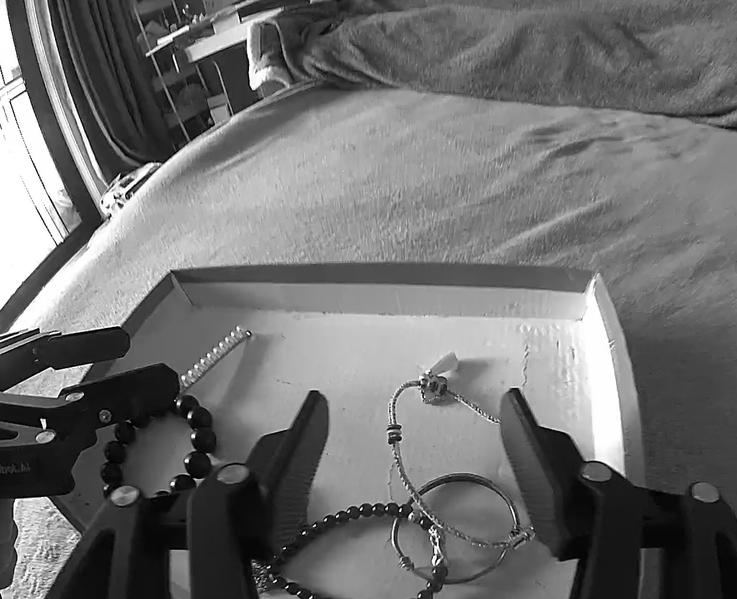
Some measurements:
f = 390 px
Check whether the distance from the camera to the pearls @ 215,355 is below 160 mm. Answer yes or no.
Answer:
no
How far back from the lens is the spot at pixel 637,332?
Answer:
179 mm or so.
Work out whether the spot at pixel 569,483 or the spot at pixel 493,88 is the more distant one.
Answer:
The spot at pixel 493,88, by depth.
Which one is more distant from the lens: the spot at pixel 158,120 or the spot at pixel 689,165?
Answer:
The spot at pixel 158,120 lies farther out.
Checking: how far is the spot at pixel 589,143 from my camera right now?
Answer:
Its depth is about 370 mm.
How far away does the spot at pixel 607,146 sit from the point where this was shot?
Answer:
I'd estimate 363 mm.
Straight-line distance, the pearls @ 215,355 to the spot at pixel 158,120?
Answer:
About 2006 mm.
